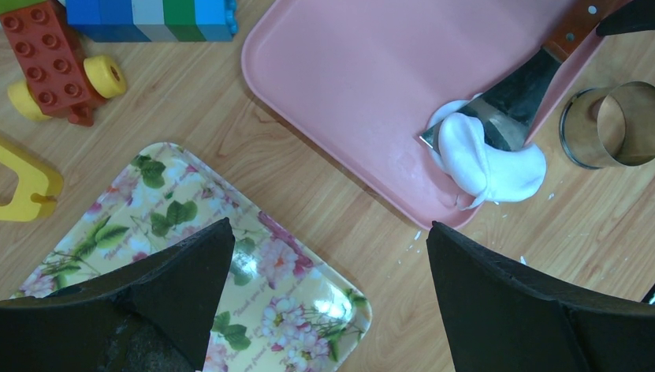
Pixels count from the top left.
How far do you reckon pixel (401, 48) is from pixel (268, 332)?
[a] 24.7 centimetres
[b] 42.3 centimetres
a
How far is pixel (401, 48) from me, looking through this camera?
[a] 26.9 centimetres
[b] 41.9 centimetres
a
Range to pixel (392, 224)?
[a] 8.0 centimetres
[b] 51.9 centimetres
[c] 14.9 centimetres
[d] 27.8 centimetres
d
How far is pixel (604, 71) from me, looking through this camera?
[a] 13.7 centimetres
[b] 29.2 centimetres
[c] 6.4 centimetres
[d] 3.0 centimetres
b
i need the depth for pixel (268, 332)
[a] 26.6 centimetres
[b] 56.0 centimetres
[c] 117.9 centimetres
a
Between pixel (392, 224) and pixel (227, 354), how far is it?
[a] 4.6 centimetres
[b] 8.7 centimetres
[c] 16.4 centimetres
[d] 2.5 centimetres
c
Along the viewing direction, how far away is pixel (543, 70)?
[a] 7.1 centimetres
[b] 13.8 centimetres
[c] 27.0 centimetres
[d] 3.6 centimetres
c
